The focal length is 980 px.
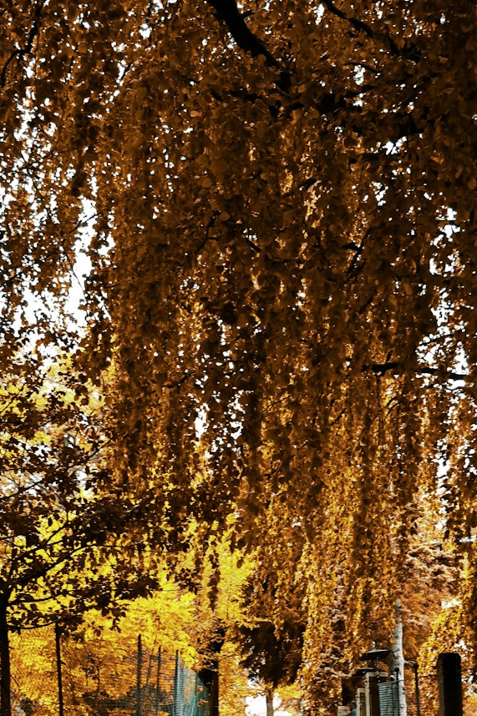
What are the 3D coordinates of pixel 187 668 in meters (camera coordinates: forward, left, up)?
(19.32, 1.04, -6.29)

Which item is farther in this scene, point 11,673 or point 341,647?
point 341,647

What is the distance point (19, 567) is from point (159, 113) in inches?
248

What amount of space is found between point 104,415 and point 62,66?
4054 mm

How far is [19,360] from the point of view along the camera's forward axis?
9.43 m

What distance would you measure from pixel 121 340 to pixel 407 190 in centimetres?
238

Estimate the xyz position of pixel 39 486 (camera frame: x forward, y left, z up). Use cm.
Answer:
(961, 195, -127)

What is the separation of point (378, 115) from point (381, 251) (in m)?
0.51

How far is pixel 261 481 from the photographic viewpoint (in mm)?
4827

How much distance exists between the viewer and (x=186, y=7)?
5.18m

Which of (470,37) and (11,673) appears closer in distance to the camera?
(470,37)

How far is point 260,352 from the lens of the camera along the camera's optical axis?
4266 millimetres

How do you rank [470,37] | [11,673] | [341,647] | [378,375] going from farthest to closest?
[341,647], [11,673], [378,375], [470,37]

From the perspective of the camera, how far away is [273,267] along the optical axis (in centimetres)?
405

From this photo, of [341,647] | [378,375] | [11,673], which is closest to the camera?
[378,375]

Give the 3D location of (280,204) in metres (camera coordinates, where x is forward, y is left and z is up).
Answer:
(4.21, -0.18, 0.64)

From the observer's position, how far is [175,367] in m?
5.98

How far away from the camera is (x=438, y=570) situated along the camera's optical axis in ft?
74.1

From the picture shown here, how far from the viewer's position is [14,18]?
5105 millimetres

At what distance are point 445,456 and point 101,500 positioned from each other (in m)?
3.50

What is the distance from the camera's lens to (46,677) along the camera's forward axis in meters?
13.4

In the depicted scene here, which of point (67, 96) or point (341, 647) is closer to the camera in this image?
point (67, 96)

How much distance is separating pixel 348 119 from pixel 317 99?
17cm
